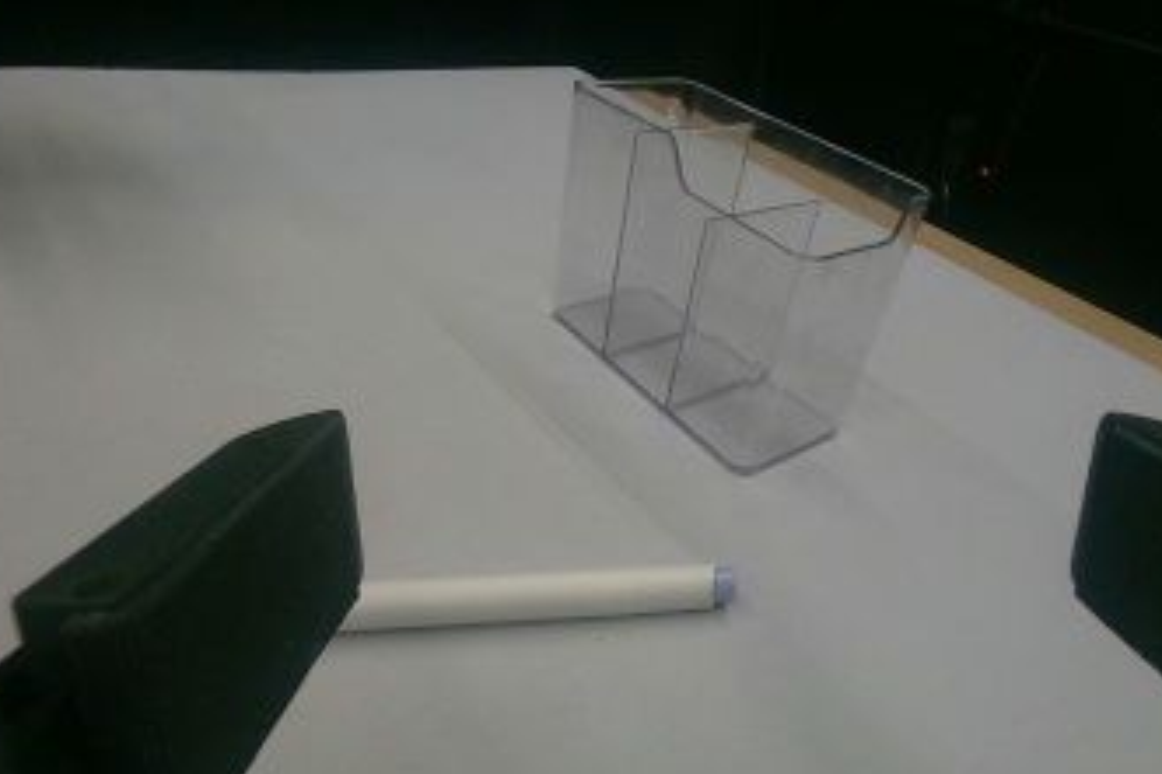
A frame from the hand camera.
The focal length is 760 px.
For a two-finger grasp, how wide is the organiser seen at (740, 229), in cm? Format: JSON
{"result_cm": 13.4}
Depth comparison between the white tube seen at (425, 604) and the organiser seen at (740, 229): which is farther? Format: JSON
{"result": "organiser"}
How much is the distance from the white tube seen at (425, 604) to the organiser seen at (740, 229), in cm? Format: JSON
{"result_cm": 14.3}
